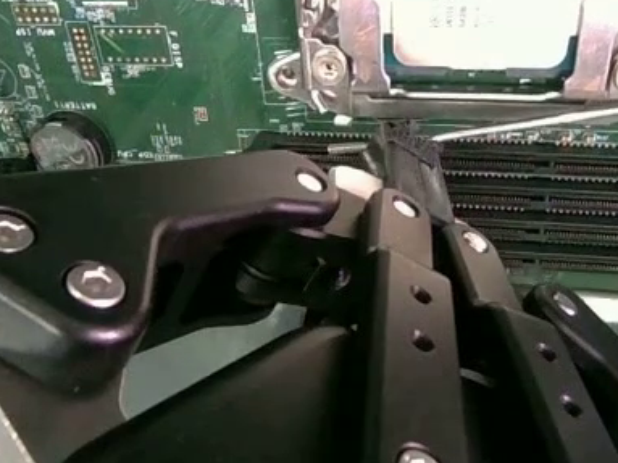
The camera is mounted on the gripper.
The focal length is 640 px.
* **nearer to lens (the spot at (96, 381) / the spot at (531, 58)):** the spot at (96, 381)
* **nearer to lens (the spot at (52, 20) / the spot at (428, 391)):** the spot at (428, 391)
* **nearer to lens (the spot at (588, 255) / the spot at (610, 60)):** the spot at (610, 60)
